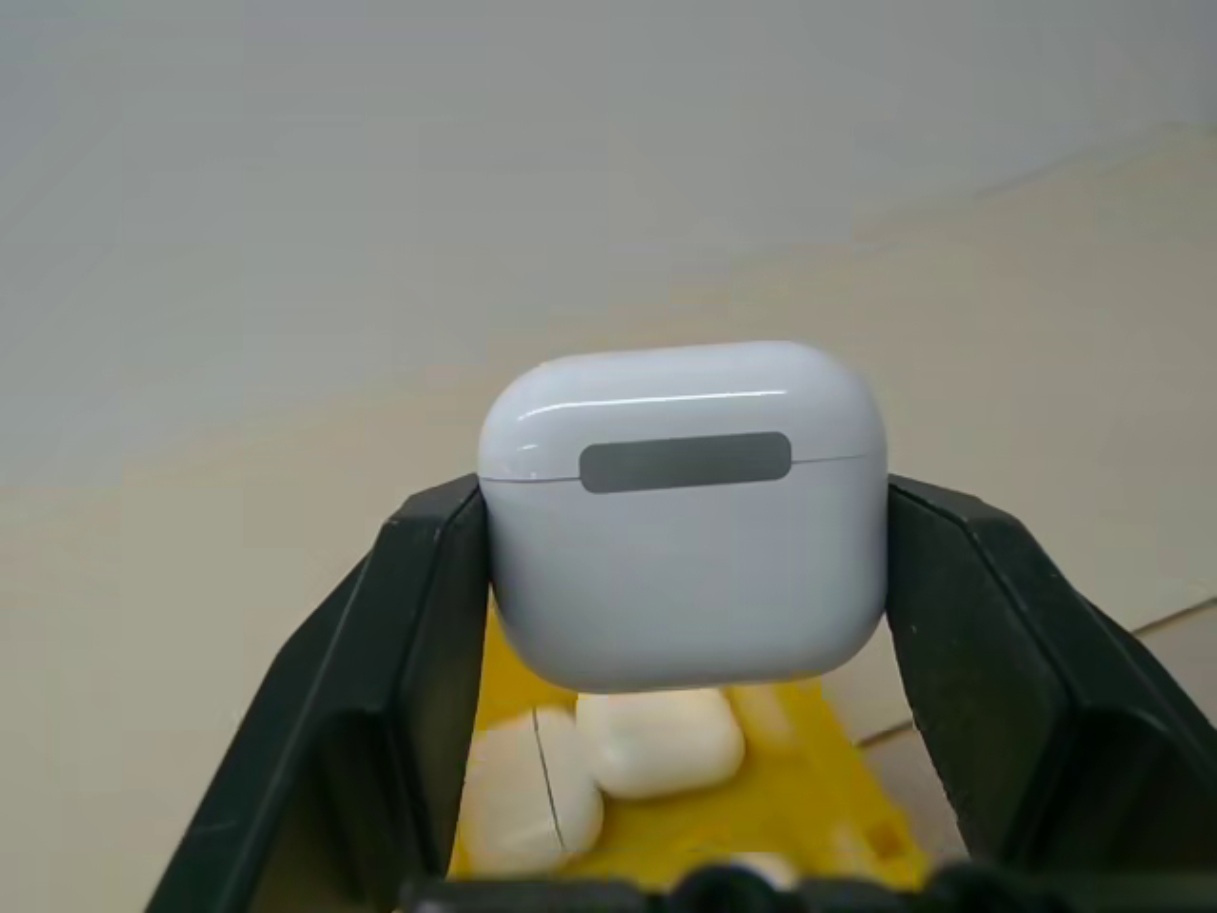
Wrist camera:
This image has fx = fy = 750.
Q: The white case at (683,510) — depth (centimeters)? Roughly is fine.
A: 9 centimeters or so.
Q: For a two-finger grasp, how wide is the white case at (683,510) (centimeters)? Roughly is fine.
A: It's about 5 centimeters across.
